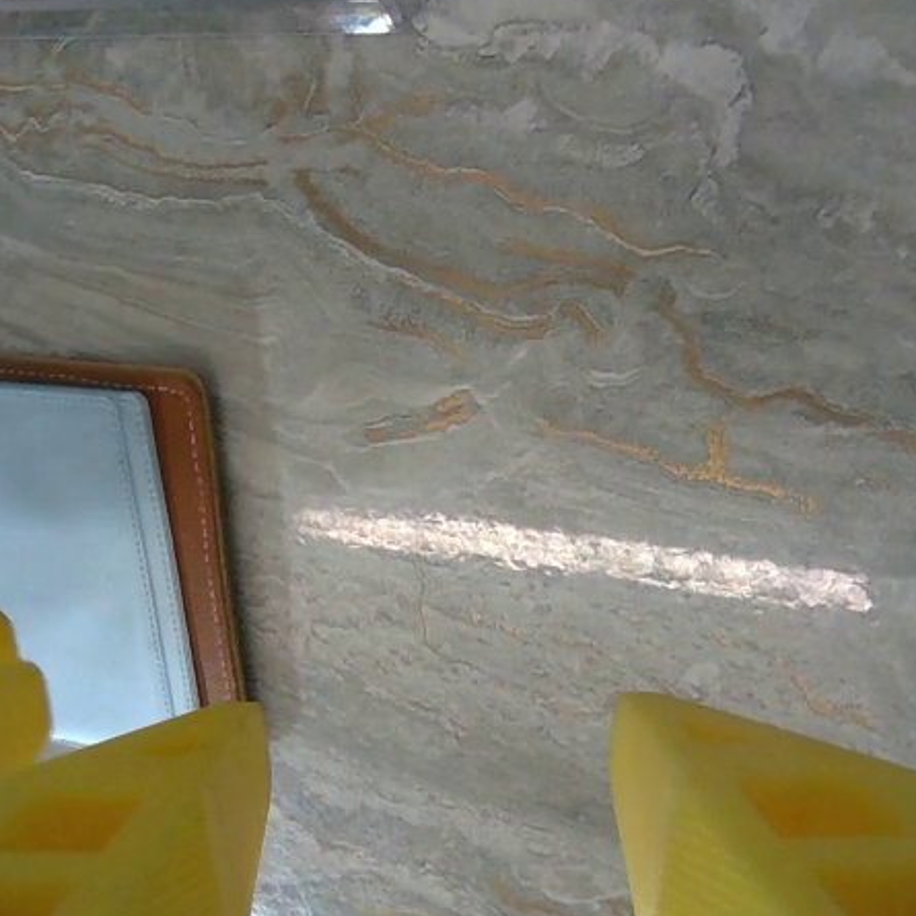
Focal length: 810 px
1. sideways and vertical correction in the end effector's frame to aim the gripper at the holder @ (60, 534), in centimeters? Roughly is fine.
Move 8 cm left and 3 cm down.
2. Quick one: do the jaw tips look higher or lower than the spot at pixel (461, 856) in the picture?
In the picture, the jaw tips appear higher than the spot at pixel (461, 856).
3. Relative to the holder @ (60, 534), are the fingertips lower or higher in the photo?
In the photo, the fingertips appear lower than the holder @ (60, 534).
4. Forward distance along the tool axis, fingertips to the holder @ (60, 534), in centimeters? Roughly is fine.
About 8 cm, forward only.
